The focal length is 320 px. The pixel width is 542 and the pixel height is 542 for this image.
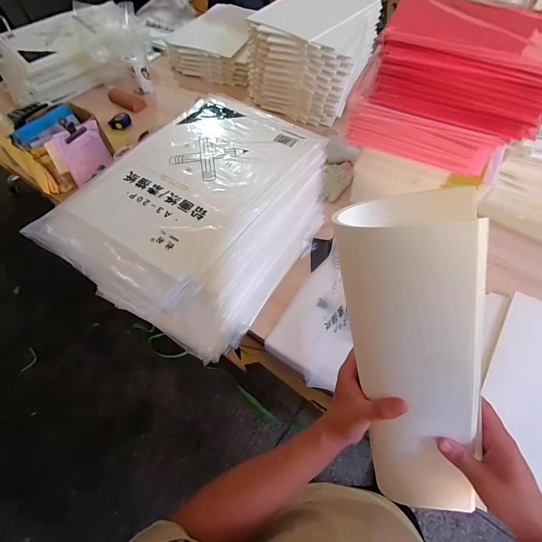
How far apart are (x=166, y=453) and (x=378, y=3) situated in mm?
1895

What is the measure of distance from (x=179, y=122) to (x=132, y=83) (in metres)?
0.742

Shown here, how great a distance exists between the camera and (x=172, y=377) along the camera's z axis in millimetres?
1447

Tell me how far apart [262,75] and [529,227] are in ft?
3.217

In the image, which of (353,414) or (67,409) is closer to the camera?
(353,414)

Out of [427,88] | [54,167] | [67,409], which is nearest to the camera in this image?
[427,88]

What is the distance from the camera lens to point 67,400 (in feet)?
4.650

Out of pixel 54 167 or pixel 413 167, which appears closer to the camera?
pixel 413 167

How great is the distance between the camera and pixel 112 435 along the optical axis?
1.370m

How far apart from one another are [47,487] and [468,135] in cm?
179.6

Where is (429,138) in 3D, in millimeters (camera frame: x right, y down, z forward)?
(336, -281, 646)

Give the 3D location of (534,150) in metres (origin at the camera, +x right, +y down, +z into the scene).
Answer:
(0.649, -0.297, 0.730)

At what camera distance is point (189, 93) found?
1287 mm

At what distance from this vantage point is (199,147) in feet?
2.176

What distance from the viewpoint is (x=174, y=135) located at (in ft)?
2.261

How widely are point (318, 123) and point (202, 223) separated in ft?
2.601

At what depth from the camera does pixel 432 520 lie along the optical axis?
1113mm

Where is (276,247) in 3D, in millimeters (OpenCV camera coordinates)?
(15, -53, 722)

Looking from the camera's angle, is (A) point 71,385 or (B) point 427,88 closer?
(B) point 427,88

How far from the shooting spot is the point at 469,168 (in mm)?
647

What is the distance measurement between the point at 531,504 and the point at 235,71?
1482 millimetres

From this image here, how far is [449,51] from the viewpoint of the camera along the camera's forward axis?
0.519 meters

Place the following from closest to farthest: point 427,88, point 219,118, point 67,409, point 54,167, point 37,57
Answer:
point 427,88 → point 219,118 → point 54,167 → point 37,57 → point 67,409
